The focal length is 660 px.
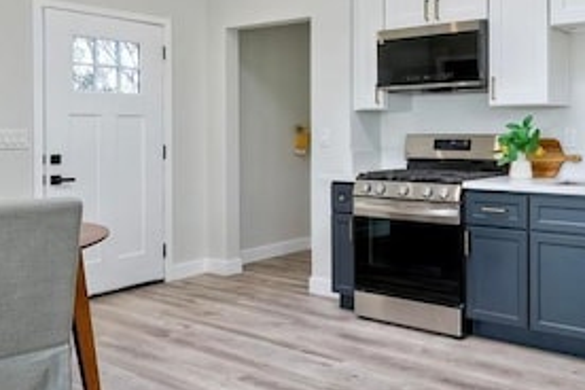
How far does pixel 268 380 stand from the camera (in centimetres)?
326

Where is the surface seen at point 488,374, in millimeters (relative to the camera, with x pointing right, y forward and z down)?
(963, 3177, 866)

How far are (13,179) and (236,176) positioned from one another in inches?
67.0

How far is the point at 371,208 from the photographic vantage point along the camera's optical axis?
4.11m

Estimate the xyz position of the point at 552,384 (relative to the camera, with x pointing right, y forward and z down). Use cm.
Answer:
(122, 300, 88)

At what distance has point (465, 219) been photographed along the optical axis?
144 inches

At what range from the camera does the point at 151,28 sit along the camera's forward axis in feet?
16.8

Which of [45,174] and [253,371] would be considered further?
[45,174]

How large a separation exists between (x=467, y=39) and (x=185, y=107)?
8.15 ft

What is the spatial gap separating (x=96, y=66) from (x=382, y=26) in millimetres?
2045

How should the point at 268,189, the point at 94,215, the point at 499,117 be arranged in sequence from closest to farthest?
the point at 499,117
the point at 94,215
the point at 268,189

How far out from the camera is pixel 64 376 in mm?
2671

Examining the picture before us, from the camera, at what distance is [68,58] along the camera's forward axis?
15.4 ft

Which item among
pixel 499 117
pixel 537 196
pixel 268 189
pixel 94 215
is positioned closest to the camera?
pixel 537 196

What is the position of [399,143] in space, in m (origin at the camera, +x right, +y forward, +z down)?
(0.78, 4.67, -0.38)

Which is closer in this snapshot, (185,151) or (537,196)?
(537,196)

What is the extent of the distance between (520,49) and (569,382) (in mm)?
1841

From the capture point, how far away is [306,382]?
321cm

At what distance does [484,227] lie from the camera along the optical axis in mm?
3574

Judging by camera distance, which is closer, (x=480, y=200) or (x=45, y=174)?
(x=480, y=200)

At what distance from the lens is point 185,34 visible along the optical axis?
5.35 meters

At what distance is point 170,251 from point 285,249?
1357mm

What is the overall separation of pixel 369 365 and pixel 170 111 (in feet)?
9.06
